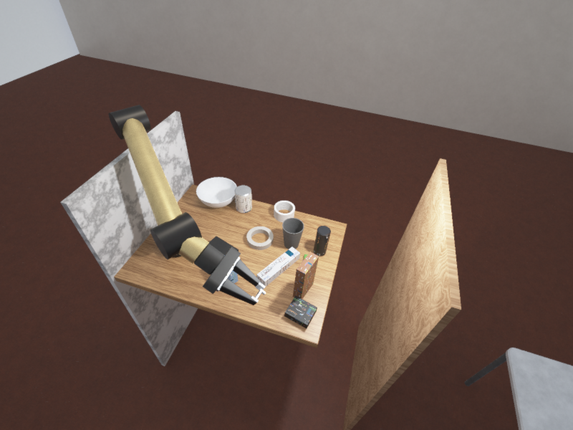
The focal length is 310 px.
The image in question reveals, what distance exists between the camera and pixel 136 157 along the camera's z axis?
828mm

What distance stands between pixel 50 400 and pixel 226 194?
4.677ft

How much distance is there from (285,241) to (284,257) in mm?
79

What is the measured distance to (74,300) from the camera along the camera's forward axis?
2013 millimetres

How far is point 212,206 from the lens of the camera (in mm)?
1385

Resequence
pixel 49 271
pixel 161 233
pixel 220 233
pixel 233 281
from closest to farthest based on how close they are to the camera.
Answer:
pixel 161 233
pixel 233 281
pixel 220 233
pixel 49 271

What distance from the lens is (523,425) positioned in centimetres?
125.1

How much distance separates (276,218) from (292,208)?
0.088 m

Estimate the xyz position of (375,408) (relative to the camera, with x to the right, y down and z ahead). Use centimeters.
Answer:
(48.1, 104.1, 167.2)

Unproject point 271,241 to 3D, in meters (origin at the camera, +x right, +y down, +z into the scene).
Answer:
(-0.061, 0.108, 1.281)

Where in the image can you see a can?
(321, 240)

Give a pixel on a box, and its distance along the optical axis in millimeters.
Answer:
[301, 312], 1059 millimeters

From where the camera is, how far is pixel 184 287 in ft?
3.711

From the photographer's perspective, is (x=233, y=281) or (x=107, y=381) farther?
(x=107, y=381)

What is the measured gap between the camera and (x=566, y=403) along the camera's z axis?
4.326ft

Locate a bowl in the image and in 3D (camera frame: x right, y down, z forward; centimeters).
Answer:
[216,191], at (-33.7, -11.2, 149.6)

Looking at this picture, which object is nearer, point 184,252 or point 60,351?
point 184,252

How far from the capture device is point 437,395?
1.735m

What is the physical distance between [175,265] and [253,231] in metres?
0.338

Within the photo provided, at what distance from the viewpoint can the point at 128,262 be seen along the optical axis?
119.5cm
